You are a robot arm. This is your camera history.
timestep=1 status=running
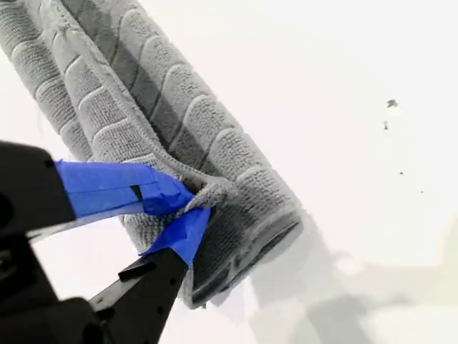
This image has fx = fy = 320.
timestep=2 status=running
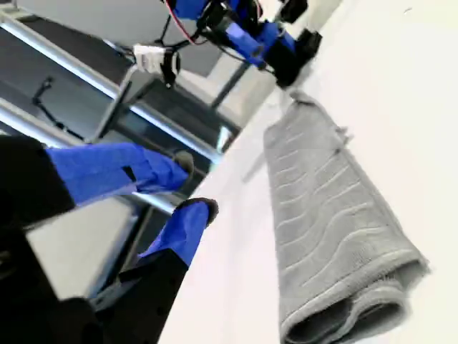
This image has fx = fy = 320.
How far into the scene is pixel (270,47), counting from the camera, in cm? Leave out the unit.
43.9
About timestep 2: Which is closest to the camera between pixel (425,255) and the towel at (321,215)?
pixel (425,255)
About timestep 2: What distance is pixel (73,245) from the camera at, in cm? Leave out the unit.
76.4
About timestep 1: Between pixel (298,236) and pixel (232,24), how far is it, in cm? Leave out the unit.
10.3
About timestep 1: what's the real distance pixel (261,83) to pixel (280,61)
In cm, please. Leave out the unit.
1.2
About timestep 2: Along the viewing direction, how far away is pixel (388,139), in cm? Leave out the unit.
22.1
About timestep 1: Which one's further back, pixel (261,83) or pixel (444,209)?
pixel (261,83)
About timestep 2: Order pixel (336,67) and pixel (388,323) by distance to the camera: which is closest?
pixel (388,323)
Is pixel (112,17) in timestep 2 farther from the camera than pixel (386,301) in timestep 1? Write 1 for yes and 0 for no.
1
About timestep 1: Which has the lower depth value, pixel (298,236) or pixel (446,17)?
pixel (446,17)
